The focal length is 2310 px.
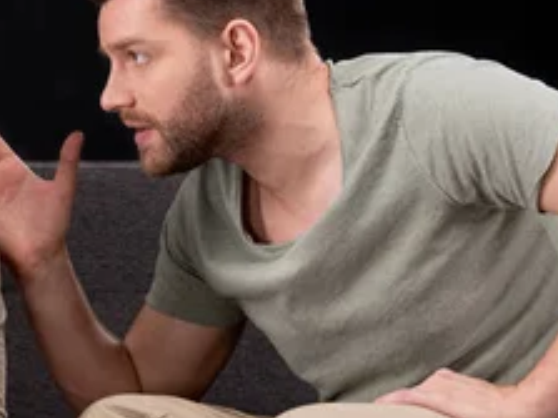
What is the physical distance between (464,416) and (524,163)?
35 cm

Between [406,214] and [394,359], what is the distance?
21 cm

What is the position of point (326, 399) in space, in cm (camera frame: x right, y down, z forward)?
(7, 28, 343)

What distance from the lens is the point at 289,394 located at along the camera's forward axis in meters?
3.91

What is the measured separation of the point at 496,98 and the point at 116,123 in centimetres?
161

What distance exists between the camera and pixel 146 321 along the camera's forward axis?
3.61 metres

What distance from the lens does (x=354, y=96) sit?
333 centimetres

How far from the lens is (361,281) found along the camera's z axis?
10.8 feet

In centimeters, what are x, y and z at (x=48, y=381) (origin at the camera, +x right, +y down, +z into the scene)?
(-39, 29, 390)

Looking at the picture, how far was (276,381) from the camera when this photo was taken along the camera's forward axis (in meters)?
3.92

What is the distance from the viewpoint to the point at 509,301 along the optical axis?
3.29 m

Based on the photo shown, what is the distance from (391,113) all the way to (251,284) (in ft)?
1.07

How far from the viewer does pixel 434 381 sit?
3140 mm

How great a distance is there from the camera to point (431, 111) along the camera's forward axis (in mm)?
3209

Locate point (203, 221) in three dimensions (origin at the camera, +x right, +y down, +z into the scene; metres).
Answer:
(-0.11, 0.02, 3.47)

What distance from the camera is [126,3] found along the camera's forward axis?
3313 mm

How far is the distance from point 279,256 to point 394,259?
175 millimetres

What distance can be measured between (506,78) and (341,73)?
30 cm
